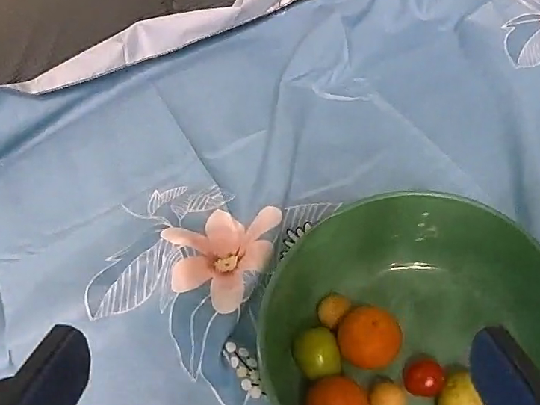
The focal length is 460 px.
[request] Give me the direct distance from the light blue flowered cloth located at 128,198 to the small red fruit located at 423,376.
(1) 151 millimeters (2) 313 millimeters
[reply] 2
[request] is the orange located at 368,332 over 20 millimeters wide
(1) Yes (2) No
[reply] 1
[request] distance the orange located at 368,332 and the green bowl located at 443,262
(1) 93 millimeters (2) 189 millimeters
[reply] 1
